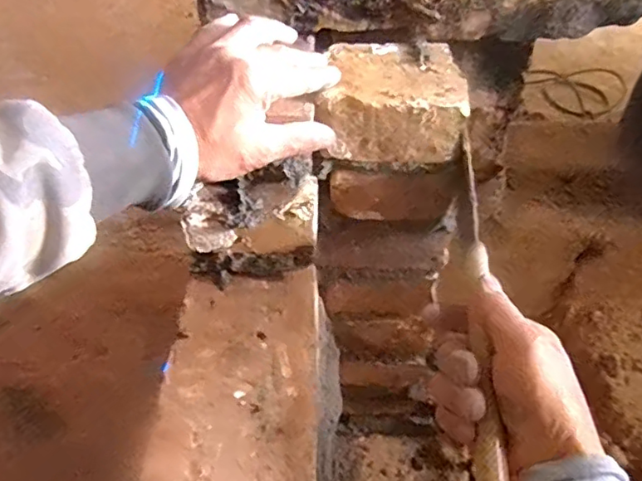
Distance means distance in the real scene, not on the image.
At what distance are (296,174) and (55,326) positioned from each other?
0.628 m

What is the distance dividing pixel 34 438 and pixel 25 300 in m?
0.253

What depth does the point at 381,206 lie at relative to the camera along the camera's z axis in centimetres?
49.2

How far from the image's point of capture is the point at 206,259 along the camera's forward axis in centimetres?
46.5

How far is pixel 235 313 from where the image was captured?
0.442 metres

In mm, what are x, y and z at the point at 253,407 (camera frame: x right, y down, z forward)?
(-45, 113, 377)

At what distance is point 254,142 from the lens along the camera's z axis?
1.252 ft

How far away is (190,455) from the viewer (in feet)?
1.152

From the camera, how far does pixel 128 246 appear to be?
996 millimetres

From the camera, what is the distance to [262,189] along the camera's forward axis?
45.2 centimetres

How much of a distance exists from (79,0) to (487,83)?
5.247 ft

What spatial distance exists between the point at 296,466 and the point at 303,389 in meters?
0.054

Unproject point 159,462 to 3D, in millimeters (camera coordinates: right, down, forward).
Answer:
(-102, 141, 355)

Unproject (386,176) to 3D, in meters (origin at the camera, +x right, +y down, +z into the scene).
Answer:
(0.055, -0.054, 0.467)

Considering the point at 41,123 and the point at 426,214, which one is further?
the point at 426,214

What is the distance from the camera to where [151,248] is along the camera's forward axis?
98.6 centimetres

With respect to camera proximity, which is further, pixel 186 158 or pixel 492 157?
pixel 492 157

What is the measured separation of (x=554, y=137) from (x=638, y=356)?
324 mm

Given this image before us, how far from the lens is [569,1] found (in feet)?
1.561

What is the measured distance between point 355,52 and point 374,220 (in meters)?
0.147

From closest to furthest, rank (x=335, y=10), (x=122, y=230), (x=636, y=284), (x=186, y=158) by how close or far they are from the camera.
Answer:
(x=186, y=158), (x=335, y=10), (x=636, y=284), (x=122, y=230)

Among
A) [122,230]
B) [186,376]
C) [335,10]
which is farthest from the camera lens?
[122,230]

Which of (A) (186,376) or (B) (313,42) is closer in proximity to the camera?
(A) (186,376)
